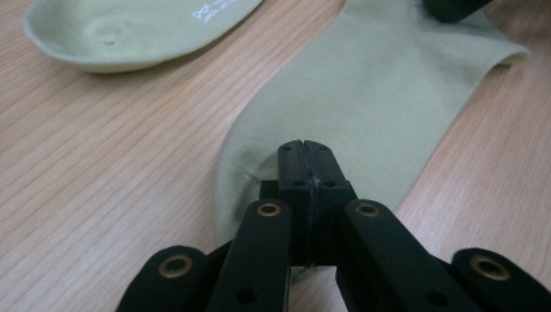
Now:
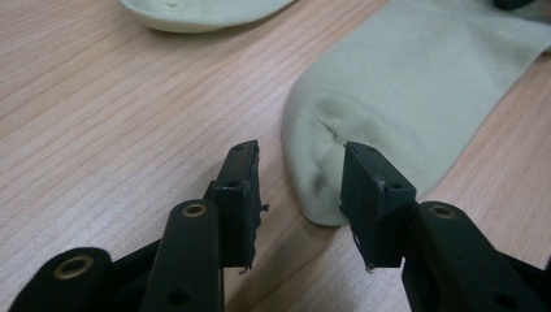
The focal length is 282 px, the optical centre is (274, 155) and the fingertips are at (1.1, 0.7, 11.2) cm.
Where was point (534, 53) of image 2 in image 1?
[482, 72]
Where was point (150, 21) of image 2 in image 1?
[80, 66]
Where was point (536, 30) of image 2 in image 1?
[482, 46]
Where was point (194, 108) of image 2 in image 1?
[137, 150]
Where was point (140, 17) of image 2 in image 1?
[70, 63]
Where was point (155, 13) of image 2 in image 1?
[87, 56]
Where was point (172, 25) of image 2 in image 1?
[105, 67]
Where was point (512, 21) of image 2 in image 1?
[459, 37]
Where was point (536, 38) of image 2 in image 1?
[482, 55]
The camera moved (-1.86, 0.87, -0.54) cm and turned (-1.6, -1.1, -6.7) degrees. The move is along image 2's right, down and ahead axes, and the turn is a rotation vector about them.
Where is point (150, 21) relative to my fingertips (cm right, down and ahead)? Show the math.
Same point in image 1: (80, 66)
Lens distortion: small
Corrected for the turn = (80, 66) rotated by (1.6, 1.1, 6.7) degrees = (98, 37)
Disparity in x = 98 - 150 = -52 px
Pixels from centre = 98 - 274 = -176 px
Depth = (focal length * move right - pixels from centre * move ahead) / disparity = (282 * (-1.86) - (-176) * (-0.54)) / (-52) = (-524.52 - 95.04) / (-52) = -619.56 / (-52) = 11.9 cm
Right of the camera = (x - centre x) * depth / focal length = (150 - 274) * 11.9 / 282 = -5.2 cm
Down from the camera = (y - centre y) * depth / focal length = (21 - 155) * 11.9 / 282 = -5.7 cm
From the fingertips = (right, down, depth) - fingertips = (-5.2, -5.7, 11.9) - (1.1, 0.7, 11.2) = (-6.3, -6.4, 0.7) cm
Would the fingertips close on that exact spot? no
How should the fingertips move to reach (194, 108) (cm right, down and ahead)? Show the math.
Same point in image 1: (137, 150)
Lens distortion: small
Corrected for the turn = (137, 150) rotated by (1.6, 1.1, 6.7) degrees = (145, 127)
Disparity in x = 145 - 194 = -49 px
Pixels from centre = 145 - 274 = -129 px
Depth = (focal length * move right - pixels from centre * move ahead) / disparity = (282 * (-1.86) - (-129) * (-0.54)) / (-49) = (-524.52 - 69.66) / (-49) = -594.18 / (-49) = 12.1 cm
Right of the camera = (x - centre x) * depth / focal length = (194 - 274) * 12.1 / 282 = -3.4 cm
Down from the camera = (y - centre y) * depth / focal length = (108 - 155) * 12.1 / 282 = -2.0 cm
From the fingertips = (right, down, depth) - fingertips = (-3.4, -2.0, 12.1) - (1.1, 0.7, 11.2) = (-4.5, -2.7, 0.9) cm
Would the fingertips close on that exact spot? no
